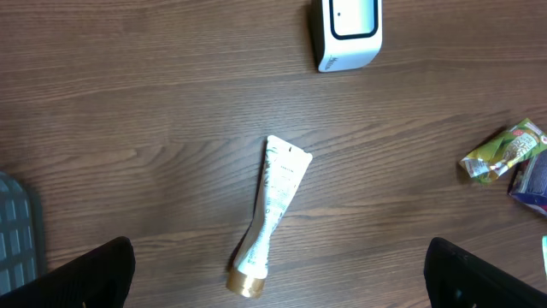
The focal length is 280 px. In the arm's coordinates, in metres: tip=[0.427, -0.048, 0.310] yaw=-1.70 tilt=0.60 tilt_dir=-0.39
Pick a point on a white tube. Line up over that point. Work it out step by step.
White tube: pixel (287, 161)
Spot straight below the gripper: (235, 202)
Offset right in the picture ≈ 0.069 m
Offset up in the picture ≈ 0.060 m
Picture right, in the arm's axes = (cos(yaw), sin(yaw)) = (cos(-1.70), sin(-1.70)) = (-0.129, -0.992)
Picture up, in the arm's axes = (-sin(yaw), cos(yaw)) = (0.992, -0.129)
Move = offset right × picture right + offset up × picture up = 0.069 × (-0.129, -0.992) + 0.060 × (0.992, -0.129) = (0.051, -0.076) m
Goal = tip + move = (0.427, -0.048) + (0.051, -0.076) = (0.478, -0.124) m
Length of the move = √(0.051² + (-0.076)²) = 0.092 m
Lined up to begin with (within 0.02 m)? 0.092 ≥ 0.02, so no
